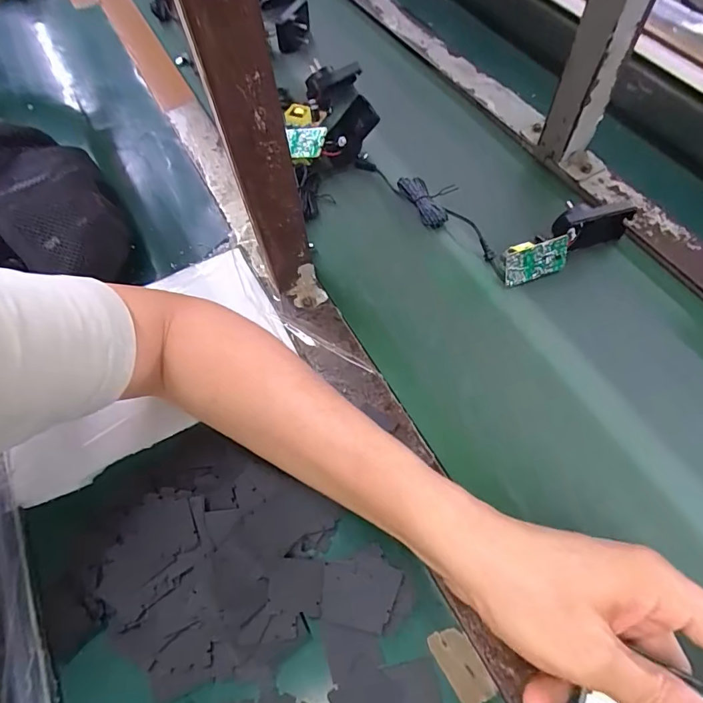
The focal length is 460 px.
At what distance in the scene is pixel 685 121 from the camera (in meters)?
0.509

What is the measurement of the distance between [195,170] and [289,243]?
240mm

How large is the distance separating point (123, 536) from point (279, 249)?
25.7 cm

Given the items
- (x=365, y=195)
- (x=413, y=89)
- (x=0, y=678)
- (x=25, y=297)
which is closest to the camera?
(x=25, y=297)

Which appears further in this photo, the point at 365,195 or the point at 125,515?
the point at 365,195

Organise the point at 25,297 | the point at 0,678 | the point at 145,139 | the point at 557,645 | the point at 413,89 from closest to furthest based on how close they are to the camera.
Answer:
the point at 557,645, the point at 25,297, the point at 0,678, the point at 145,139, the point at 413,89

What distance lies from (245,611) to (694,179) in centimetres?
64.9

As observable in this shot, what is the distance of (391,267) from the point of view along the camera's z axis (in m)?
0.460

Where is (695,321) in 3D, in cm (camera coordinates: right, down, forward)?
(32.3, -2.8, 42.8)

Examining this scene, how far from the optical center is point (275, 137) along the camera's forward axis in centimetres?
30.8

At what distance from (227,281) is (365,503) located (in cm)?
28.0

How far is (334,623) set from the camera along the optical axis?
1.023 feet

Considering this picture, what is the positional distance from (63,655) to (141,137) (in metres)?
0.571

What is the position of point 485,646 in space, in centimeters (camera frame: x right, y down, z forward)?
(8.9, 19.6, 30.3)

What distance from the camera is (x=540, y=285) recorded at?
1.479 feet

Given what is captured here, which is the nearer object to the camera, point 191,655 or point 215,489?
point 191,655

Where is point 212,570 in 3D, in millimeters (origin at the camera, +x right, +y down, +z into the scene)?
(-97, 152, 317)

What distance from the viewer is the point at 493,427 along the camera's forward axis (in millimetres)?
379

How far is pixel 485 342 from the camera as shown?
41.9cm

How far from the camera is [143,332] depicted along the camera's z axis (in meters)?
0.317

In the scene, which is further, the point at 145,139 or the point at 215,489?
the point at 145,139

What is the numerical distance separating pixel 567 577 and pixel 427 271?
30.9 cm

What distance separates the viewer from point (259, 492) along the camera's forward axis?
0.352 metres
